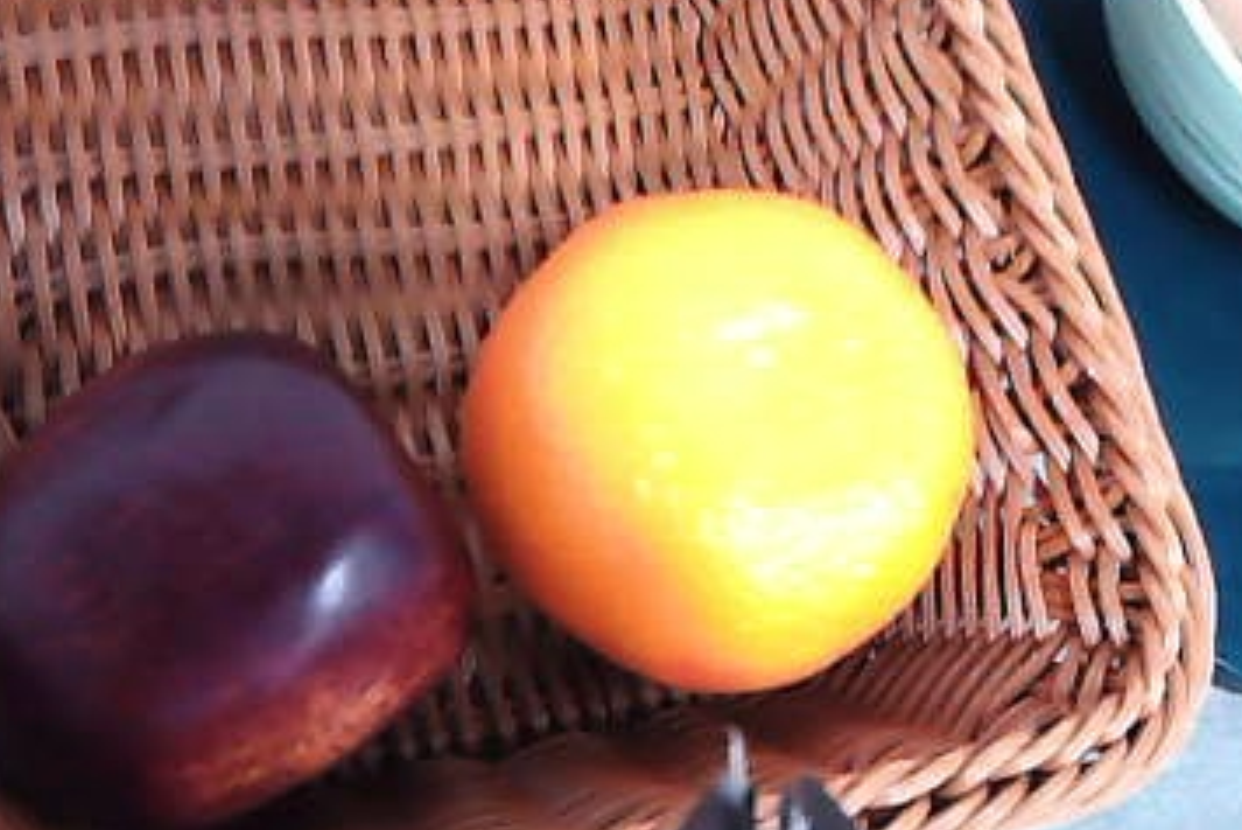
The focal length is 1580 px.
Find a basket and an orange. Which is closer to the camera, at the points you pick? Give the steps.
Basket: at (15, 110), depth ~ 26.5 cm
Orange: at (715, 415), depth ~ 22.0 cm
Comparison: 22.0 < 26.5
Answer: orange
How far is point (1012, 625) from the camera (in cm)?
25.7
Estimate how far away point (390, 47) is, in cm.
29.0
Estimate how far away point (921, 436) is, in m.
0.230
